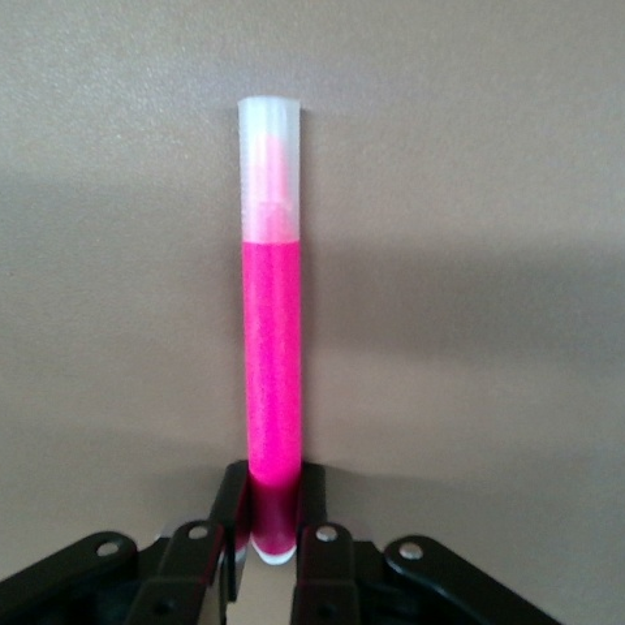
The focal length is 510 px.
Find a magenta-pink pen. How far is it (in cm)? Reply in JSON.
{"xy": [270, 120], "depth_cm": 12.1}
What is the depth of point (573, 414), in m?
0.145
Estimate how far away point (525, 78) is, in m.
0.125
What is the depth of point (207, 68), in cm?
13.0
